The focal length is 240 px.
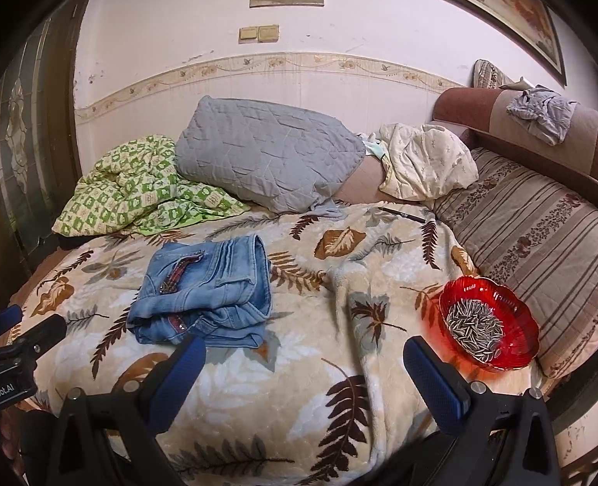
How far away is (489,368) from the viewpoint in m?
0.206

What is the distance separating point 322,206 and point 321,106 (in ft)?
1.713

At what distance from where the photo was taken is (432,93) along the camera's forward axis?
84.6cm

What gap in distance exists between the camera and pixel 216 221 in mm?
641

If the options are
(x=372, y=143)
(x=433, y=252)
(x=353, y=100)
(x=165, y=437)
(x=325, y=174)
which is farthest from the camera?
(x=353, y=100)

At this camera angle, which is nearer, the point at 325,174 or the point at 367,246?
the point at 367,246

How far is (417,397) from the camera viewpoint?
219 millimetres

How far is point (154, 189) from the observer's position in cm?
58.6

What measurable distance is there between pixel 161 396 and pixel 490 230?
2.162 ft

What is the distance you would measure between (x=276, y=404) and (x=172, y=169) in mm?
708

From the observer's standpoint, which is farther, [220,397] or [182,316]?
[182,316]

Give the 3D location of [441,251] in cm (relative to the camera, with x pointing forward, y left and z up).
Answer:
(51.0, -34.9, -1.4)

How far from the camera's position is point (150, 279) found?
0.311m

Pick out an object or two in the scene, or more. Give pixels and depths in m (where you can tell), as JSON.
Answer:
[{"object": "grey quilted pillow", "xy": [268, 151], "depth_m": 0.644}, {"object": "red scalloped glass bowl", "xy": [521, 316]}]

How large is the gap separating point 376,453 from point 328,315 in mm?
214

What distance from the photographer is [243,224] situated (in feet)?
2.014

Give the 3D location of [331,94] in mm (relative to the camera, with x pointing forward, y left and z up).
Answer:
(878, -137, 644)

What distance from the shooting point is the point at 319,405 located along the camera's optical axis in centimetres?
22.1
